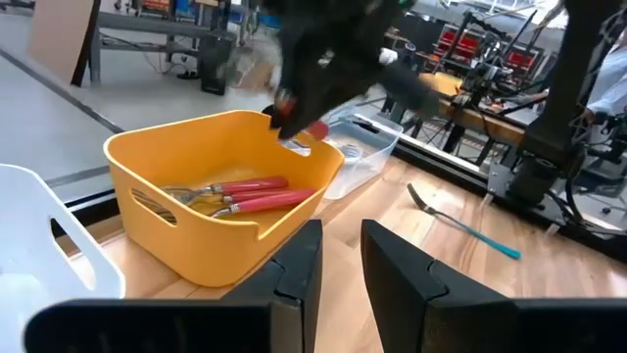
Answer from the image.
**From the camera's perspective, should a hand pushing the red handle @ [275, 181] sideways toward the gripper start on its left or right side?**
left

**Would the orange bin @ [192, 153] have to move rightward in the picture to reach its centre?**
yes

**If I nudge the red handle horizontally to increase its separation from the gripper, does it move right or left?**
left

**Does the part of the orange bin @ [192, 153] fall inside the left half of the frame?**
yes

